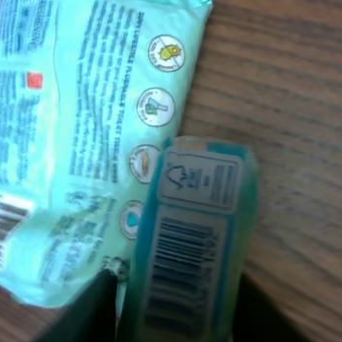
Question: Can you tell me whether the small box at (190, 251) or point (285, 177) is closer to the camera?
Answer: small box at (190, 251)

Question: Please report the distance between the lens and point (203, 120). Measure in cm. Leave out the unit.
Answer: 12.7

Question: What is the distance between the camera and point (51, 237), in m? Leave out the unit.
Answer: 0.111

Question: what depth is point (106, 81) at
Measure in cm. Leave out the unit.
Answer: 10.5

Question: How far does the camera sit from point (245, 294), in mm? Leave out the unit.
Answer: 75

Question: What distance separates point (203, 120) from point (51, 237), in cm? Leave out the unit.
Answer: 7.0

